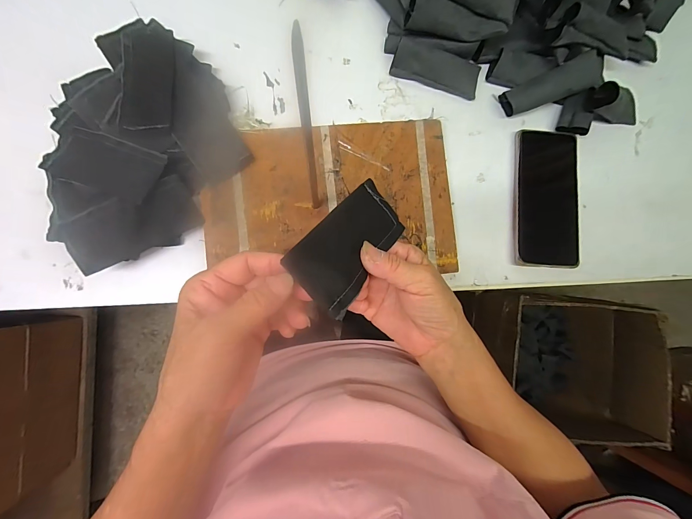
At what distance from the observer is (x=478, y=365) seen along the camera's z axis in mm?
255

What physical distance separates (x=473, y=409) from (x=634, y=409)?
0.773m

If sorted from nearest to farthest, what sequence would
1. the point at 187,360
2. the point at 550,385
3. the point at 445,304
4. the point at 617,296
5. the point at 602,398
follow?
the point at 187,360 → the point at 445,304 → the point at 602,398 → the point at 550,385 → the point at 617,296

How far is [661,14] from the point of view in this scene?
15.42 inches

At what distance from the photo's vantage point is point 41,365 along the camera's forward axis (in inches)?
29.38

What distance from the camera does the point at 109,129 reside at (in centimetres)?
32.1

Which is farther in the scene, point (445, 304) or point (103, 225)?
point (103, 225)

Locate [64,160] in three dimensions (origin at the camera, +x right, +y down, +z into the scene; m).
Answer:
(-0.286, -0.101, 0.319)

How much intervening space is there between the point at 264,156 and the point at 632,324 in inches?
34.51

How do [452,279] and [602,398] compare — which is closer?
[452,279]

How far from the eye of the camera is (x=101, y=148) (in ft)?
1.035

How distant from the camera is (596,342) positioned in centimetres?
83.7

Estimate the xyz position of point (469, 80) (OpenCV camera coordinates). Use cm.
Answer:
(14.5, -21.2, 37.1)

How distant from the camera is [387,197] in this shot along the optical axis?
0.350 metres

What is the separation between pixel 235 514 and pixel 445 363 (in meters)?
0.177

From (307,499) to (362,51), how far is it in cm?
43.4

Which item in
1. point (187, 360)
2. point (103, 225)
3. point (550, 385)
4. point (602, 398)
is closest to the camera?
point (187, 360)

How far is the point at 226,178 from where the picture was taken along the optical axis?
33.4 cm

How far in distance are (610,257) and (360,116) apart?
1.115ft

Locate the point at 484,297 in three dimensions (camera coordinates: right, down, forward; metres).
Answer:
(0.339, 0.094, 0.768)

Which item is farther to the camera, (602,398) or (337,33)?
(602,398)

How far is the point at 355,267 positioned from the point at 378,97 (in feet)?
0.801

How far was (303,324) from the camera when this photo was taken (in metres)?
0.212
